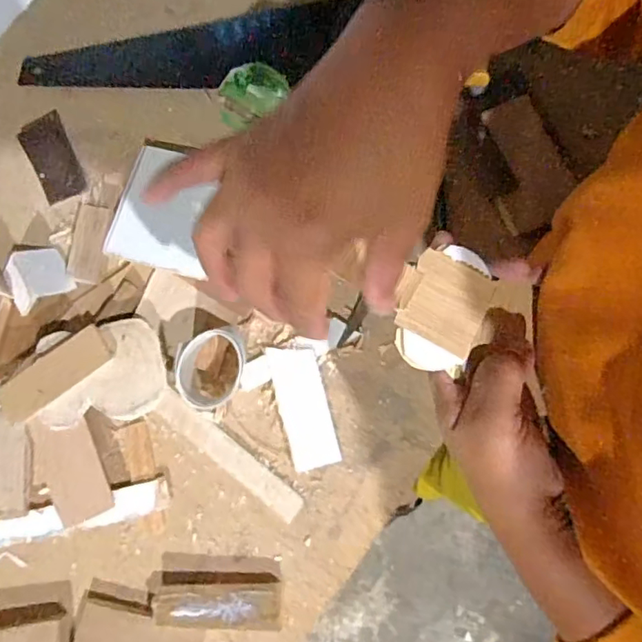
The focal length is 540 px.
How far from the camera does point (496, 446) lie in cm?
28.5

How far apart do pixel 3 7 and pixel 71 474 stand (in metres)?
0.729

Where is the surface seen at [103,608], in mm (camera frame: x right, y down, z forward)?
(-162, 210, 431)

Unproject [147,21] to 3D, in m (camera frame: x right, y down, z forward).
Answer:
(-0.164, -0.286, 0.482)

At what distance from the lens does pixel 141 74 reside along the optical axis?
1.512 feet

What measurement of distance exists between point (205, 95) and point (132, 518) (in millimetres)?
351

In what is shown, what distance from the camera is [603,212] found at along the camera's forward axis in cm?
26.3

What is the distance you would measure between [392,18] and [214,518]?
368 millimetres

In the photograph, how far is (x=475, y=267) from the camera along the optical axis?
1.025 ft

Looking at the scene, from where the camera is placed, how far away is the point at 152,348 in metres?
0.430

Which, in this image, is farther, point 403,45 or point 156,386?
point 156,386

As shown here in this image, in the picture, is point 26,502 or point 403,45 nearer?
point 403,45

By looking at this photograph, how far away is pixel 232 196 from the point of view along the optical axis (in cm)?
22.1

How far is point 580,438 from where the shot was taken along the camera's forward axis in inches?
11.13

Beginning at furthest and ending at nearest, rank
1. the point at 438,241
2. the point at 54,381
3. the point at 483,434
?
the point at 54,381
the point at 438,241
the point at 483,434

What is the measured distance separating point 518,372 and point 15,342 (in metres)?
0.382

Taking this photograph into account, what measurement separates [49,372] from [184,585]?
184mm

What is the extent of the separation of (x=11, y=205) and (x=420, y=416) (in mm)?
391

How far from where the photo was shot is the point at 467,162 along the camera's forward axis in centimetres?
42.4

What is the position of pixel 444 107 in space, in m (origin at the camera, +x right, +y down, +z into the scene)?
(0.055, -0.097, 0.233)

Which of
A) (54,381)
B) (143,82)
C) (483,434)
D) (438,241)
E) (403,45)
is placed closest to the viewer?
(403,45)

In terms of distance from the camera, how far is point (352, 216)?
0.210 meters

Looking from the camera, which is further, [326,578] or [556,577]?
[326,578]
